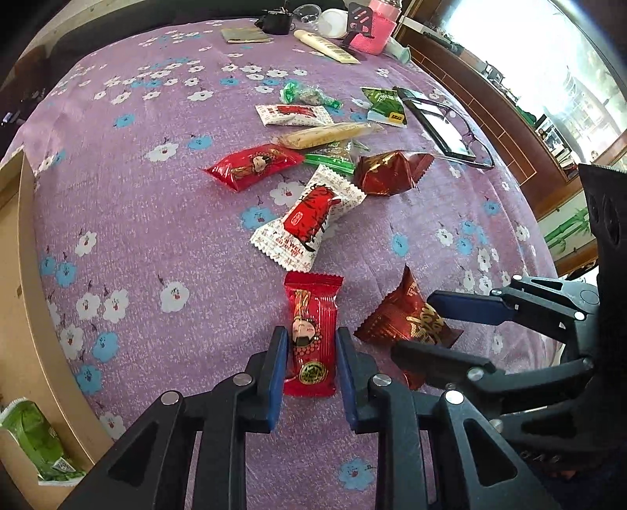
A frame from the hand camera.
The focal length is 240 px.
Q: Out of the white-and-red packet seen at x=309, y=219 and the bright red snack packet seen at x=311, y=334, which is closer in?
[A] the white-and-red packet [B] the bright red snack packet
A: [B] the bright red snack packet
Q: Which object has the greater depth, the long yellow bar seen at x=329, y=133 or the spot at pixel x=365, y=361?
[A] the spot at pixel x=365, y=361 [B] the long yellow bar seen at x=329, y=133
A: [B] the long yellow bar seen at x=329, y=133
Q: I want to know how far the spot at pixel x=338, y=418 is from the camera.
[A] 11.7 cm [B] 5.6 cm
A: [A] 11.7 cm
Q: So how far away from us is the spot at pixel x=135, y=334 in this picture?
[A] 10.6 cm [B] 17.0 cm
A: [A] 10.6 cm
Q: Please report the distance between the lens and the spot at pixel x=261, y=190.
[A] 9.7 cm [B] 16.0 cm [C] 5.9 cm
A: [B] 16.0 cm
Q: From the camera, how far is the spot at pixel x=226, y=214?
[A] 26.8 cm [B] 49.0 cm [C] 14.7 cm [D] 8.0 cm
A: [C] 14.7 cm
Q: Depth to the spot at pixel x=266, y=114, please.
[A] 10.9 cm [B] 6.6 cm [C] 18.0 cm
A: [C] 18.0 cm
